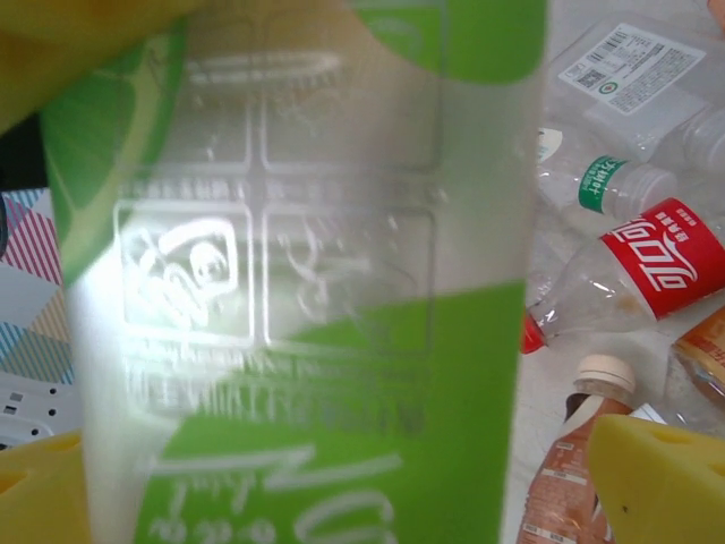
Q: Suppose a coordinate system puts the green-labelled bottle at (330, 285) at a lower x than the Coca-Cola bottle at (646, 266). Toward which image side, right or left, does x increase?
A: right
Q: Going sideways from the right border of the picture to the Coca-Cola bottle at (646, 266), would the path cross the green-labelled bottle at (330, 285)'s horizontal position?
A: no
Q: Is it false that the Coca-Cola bottle at (646, 266) is closer to the camera than the green-labelled bottle at (330, 285)?
A: yes
Q: If a torch held at the camera lights two identical objects, which ends up lit more weakly, the Coca-Cola bottle at (646, 266) or the green-labelled bottle at (330, 285)?
A: the Coca-Cola bottle
